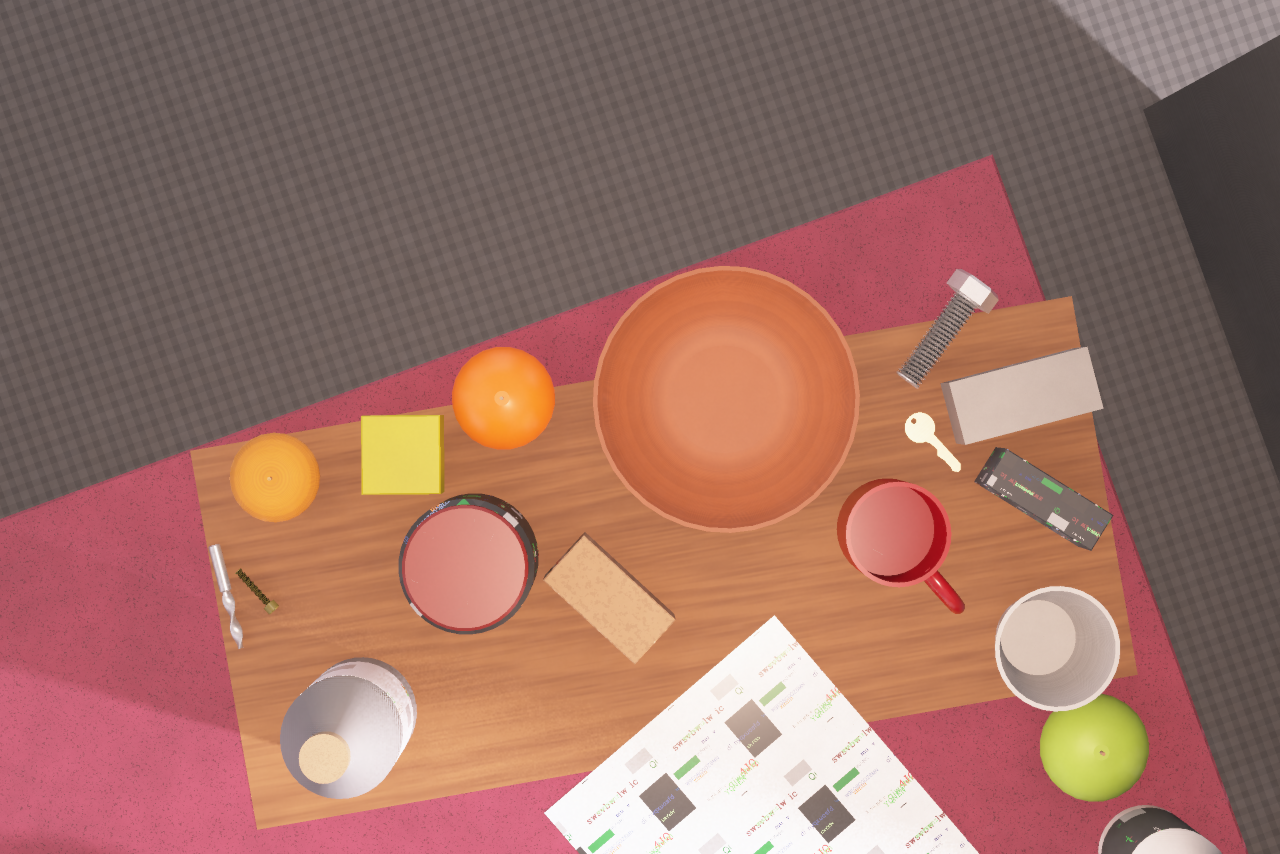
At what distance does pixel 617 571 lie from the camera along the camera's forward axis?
2.259 meters

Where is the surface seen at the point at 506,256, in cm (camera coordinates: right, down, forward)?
(-11.8, -15.1, 296.3)

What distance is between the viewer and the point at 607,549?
2323 mm

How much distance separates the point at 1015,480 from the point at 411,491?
1.336 ft

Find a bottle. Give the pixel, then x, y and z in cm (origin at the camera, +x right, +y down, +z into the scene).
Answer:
(348, 728), at (-18.1, 18.7, 208.3)

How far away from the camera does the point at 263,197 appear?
2962mm

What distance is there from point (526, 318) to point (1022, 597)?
85.1 centimetres

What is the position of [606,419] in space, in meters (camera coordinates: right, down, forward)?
(-0.023, -0.005, 2.291)

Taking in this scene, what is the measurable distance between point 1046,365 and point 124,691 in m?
0.672

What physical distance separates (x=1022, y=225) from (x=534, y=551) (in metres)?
0.880

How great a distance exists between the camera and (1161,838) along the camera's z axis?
2.179m

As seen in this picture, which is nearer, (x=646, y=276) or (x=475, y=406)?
(x=475, y=406)

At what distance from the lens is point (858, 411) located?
2.282m

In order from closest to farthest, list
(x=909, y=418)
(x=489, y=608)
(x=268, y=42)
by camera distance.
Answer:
(x=489, y=608) < (x=909, y=418) < (x=268, y=42)

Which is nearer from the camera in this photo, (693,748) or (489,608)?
(489,608)

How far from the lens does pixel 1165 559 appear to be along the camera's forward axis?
2.969m

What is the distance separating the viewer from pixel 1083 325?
9.735ft

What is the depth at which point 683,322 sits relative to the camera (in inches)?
91.02
